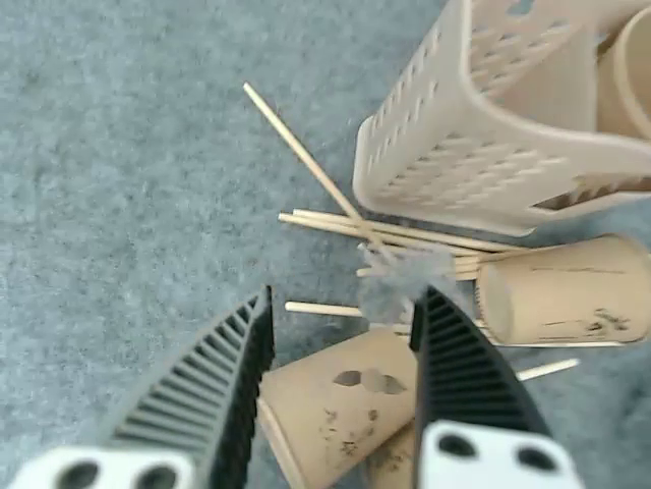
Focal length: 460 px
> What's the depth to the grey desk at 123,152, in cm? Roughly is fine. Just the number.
27
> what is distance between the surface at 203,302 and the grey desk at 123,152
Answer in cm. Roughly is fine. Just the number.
10
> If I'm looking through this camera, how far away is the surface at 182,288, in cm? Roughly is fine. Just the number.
27
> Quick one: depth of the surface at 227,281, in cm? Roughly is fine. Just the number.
27
